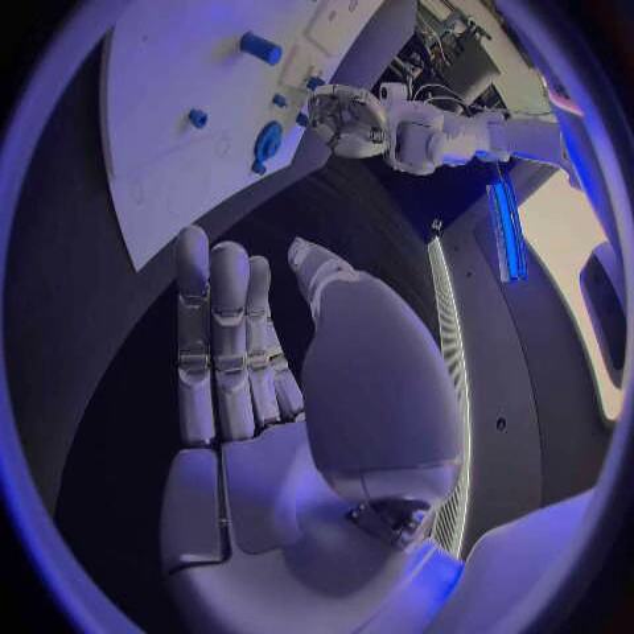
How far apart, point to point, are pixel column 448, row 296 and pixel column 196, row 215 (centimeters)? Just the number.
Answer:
226.0
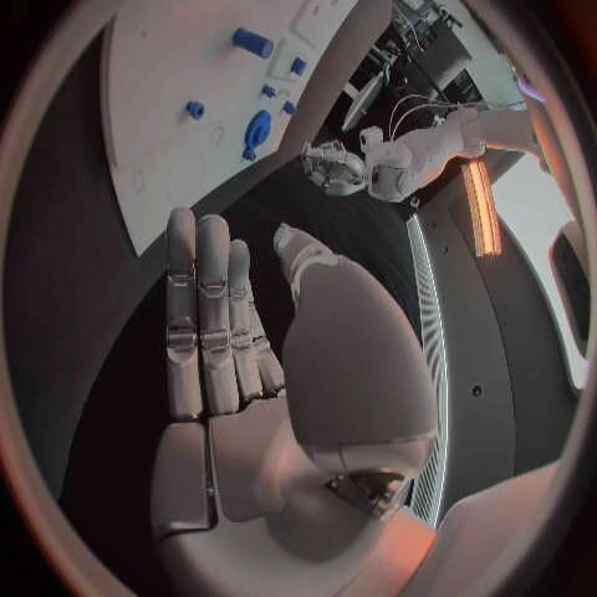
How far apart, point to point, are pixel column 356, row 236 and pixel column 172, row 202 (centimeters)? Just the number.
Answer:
138.8
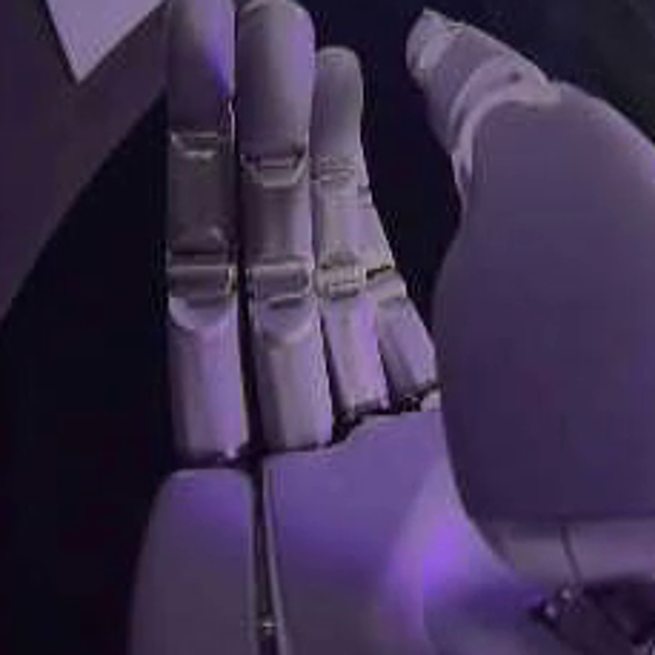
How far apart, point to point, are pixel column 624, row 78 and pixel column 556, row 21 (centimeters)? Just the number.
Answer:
35.6
